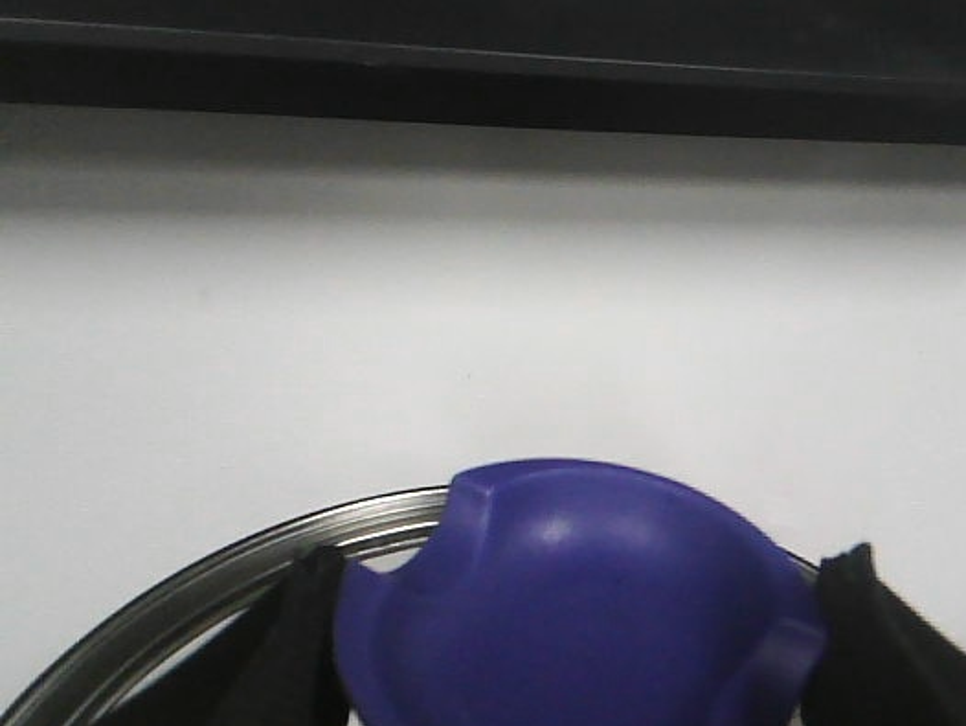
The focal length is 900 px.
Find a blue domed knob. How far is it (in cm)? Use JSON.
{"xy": [594, 651], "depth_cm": 11.8}
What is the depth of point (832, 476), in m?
0.459
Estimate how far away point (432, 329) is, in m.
0.377
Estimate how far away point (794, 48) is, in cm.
32.8
